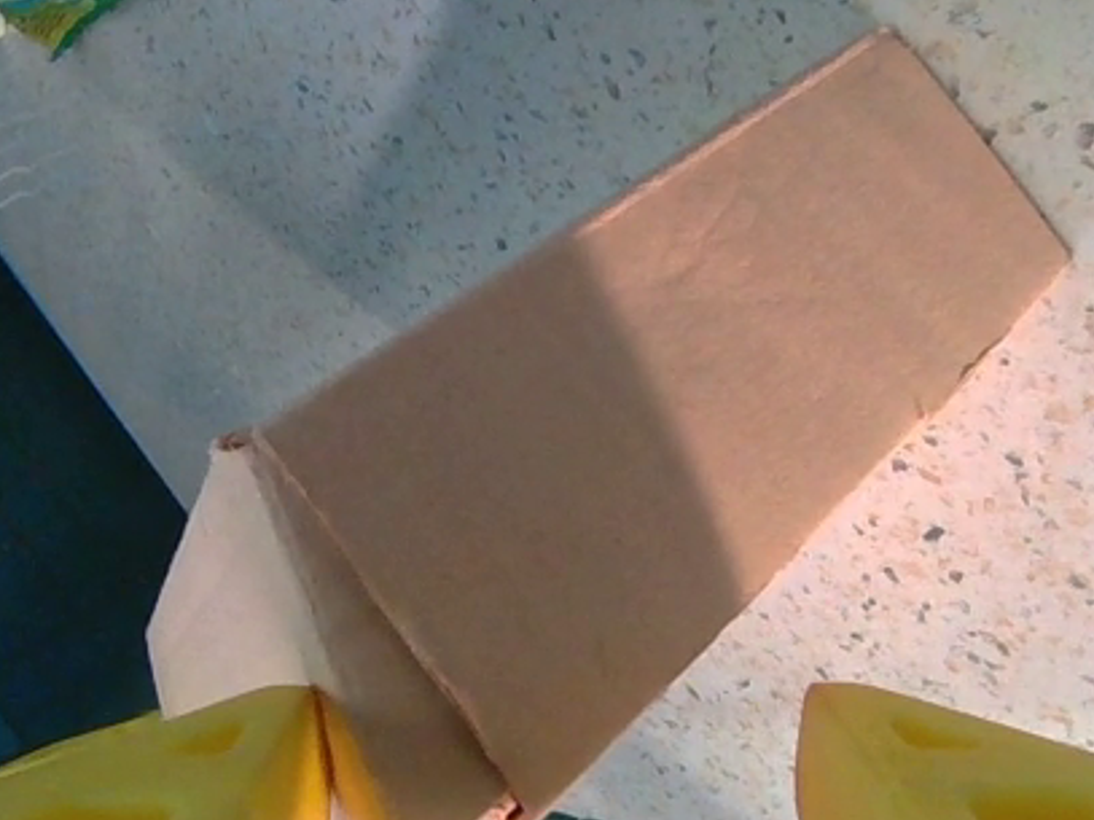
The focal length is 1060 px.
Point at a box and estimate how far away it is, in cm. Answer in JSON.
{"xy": [501, 530], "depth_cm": 9.4}
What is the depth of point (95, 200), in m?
0.476
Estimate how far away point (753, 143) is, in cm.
12.2
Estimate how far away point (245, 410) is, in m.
0.476
